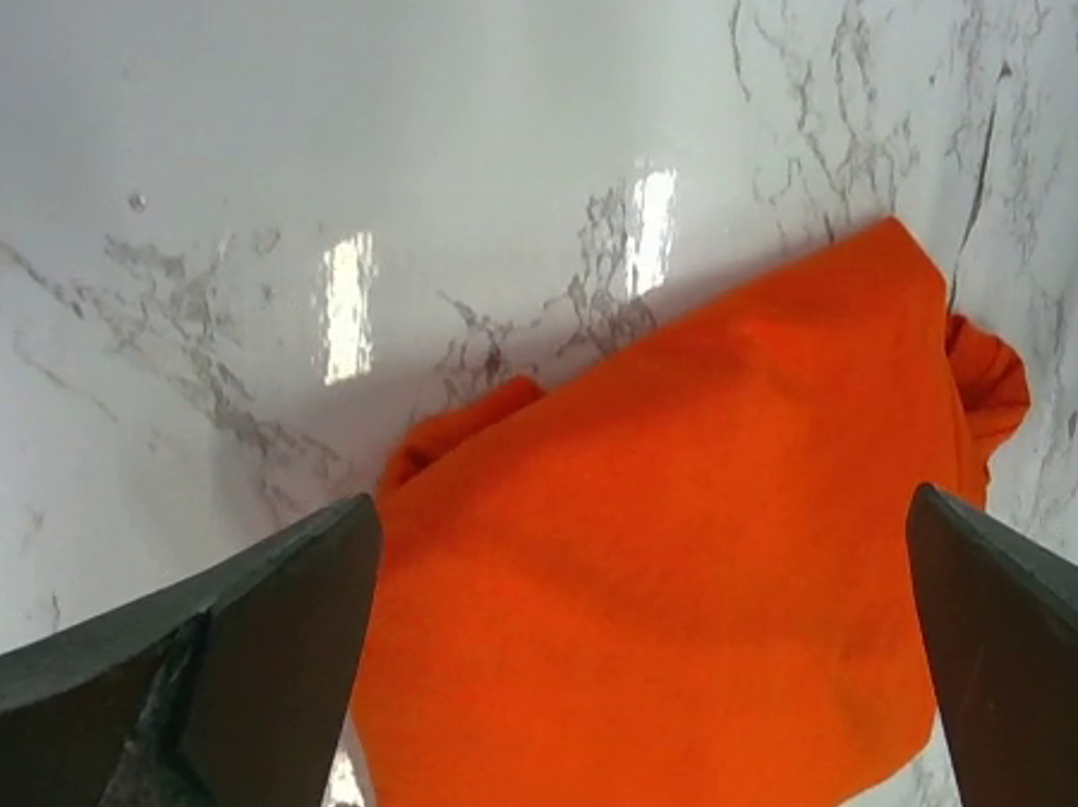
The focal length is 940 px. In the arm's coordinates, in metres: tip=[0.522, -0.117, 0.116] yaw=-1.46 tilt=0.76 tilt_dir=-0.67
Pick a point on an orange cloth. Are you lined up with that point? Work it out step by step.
Orange cloth: pixel (643, 654)
Going straight down, the gripper lands at: (408, 343)
Offset right in the image ≈ 0.044 m
Offset up in the image ≈ -0.086 m
Image right, in the arm's axes = (cos(yaw), sin(yaw)) = (cos(-1.46), sin(-1.46)) = (0.111, -0.994)
Image up, in the arm's axes = (-sin(yaw), cos(yaw)) = (0.994, 0.111)
Move = offset right · image right + offset up · image up = 0.044 · (0.111, -0.994) + (-0.086) · (0.994, 0.111) = (-0.081, -0.053) m
Goal = tip + move = (0.522, -0.117) + (-0.081, -0.053) = (0.441, -0.170) m
Distance to move = √((-0.081)² + (-0.053)²) = 0.097 m
Lined up (within 0.02 m)? 0.097 ≥ 0.02, so no
